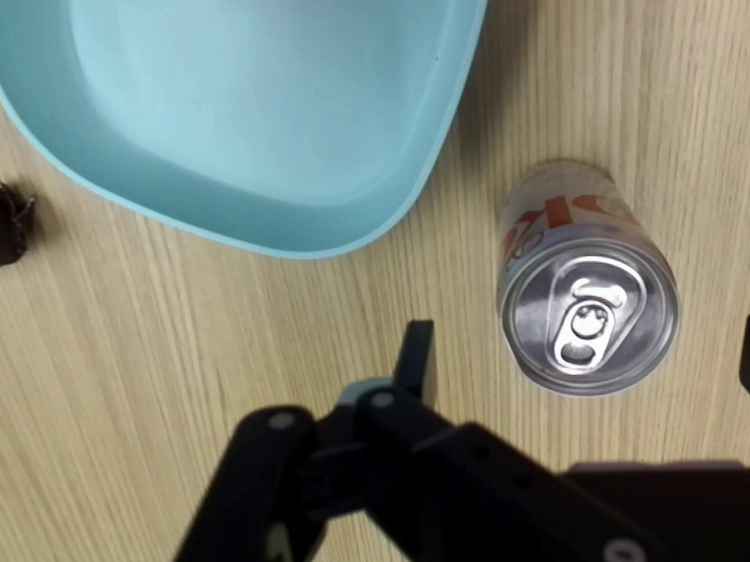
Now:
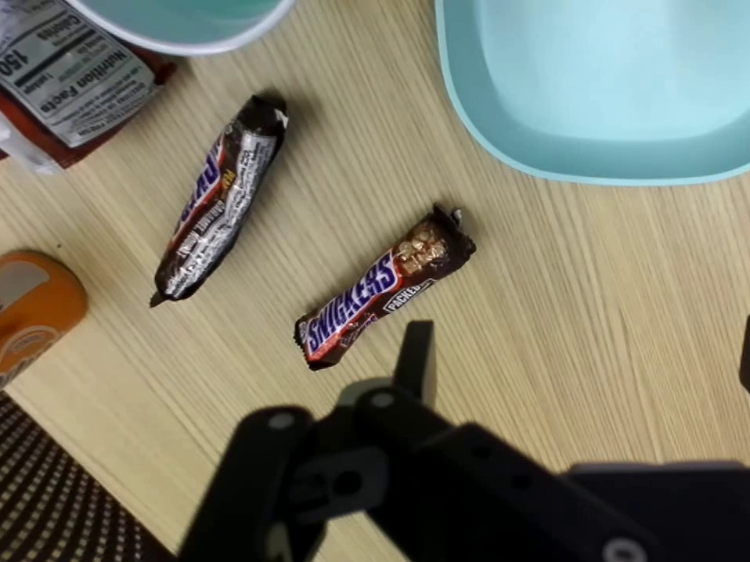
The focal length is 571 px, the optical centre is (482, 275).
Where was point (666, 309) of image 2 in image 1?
[268, 384]
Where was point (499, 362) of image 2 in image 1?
[76, 385]
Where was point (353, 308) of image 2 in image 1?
out of view
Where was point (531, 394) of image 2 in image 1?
[112, 434]
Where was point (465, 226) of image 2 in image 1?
[41, 219]
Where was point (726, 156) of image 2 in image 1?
[314, 236]
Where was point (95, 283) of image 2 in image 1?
out of view
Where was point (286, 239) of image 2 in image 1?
out of view
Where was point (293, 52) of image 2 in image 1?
out of view
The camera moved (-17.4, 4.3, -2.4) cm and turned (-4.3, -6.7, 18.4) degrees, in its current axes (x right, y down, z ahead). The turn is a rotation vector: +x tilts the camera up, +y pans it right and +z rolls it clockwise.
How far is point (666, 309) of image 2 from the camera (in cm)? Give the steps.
In image 1: (268, 384)
Lens distortion: small
Corrected for the turn = (268, 384) rotated by (4.3, 6.7, -18.4) degrees = (379, 387)
Disparity in x = 379 − 666 = -287 px
Pixels from centre = 379 − 482 = -103 px
Depth = (focal length × move right − pixels from centre × move ahead) / disparity = (571 × (-17.4) − (-103) × (-2.4)) / (-287) = (-9935.4 − 247.2) / (-287) = -10182.6 / (-287) = 35.5 cm
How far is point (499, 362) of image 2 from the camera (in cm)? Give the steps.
In image 1: (76, 385)
Lens distortion: small
Corrected for the turn = (76, 385) rotated by (4.3, 6.7, -18.4) degrees = (217, 438)
Disparity in x = 217 − 499 = -282 px
Pixels from centre = 217 − 482 = -265 px
Depth = (focal length × move right − pixels from centre × move ahead) / disparity = (571 × (-17.4) − (-265) × (-2.4)) / (-282) = (-9935.4 − 636) / (-282) = -10571.4 / (-282) = 37.5 cm
